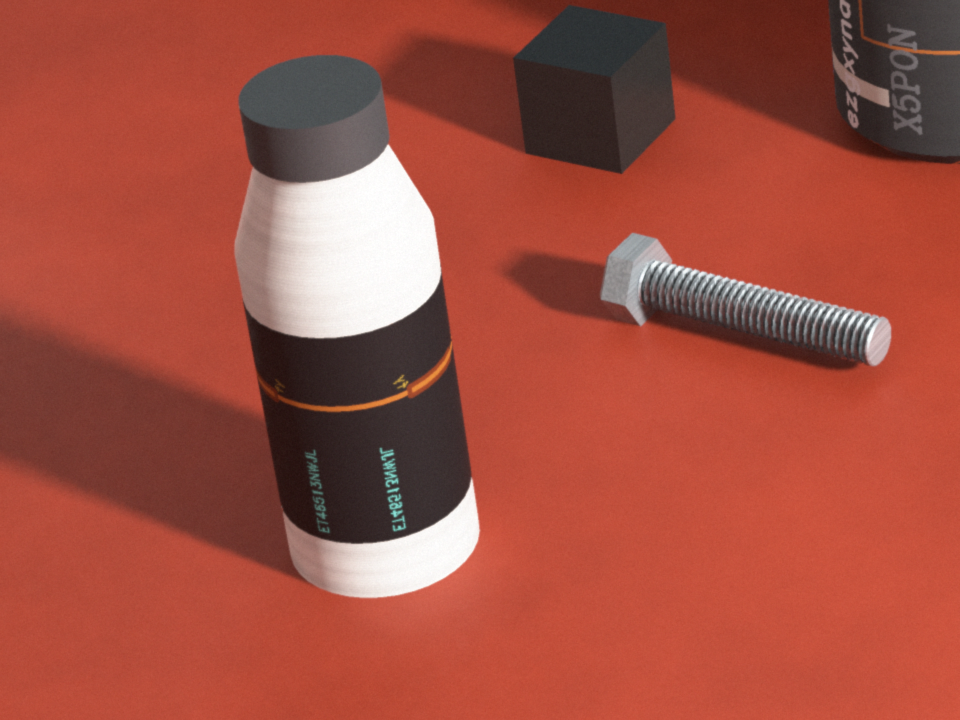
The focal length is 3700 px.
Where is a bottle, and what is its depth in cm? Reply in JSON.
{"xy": [350, 336], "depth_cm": 77.7}
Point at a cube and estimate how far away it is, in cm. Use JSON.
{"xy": [595, 88], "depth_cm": 93.9}
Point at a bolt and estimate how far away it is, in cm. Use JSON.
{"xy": [734, 304], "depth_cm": 87.1}
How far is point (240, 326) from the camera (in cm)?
91.3
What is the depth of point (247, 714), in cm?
78.8
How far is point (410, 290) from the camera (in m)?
0.779
